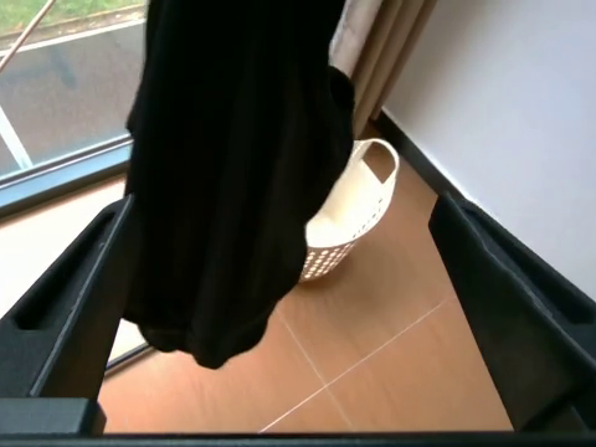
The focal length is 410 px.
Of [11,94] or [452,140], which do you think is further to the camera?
[452,140]

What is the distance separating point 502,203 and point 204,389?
111.9 cm

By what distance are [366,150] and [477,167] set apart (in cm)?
44.0

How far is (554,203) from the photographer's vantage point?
1.295m

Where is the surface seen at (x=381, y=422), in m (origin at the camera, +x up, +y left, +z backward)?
(-0.559, -0.231, -1.161)

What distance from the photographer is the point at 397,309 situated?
4.480ft

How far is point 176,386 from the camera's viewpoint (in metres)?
1.058

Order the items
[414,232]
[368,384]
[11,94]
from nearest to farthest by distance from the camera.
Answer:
[11,94], [368,384], [414,232]

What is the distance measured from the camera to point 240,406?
1083 millimetres

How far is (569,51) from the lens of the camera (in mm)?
1112

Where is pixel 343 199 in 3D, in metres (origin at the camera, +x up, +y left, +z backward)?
(0.080, -0.141, -1.338)

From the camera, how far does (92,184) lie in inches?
49.53

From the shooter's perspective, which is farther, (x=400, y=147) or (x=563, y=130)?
(x=400, y=147)

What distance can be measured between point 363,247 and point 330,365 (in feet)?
1.406

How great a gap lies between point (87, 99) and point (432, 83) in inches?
43.75

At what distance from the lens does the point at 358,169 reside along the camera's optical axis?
1.261m

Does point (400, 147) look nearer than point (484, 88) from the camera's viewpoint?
No

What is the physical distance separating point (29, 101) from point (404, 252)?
1260 mm

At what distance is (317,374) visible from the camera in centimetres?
118.6

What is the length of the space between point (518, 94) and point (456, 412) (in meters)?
0.948

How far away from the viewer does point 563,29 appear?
1098 mm

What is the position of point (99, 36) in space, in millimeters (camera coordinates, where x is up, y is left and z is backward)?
(487, 516, -1004)

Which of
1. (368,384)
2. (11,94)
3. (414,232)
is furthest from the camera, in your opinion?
(414,232)
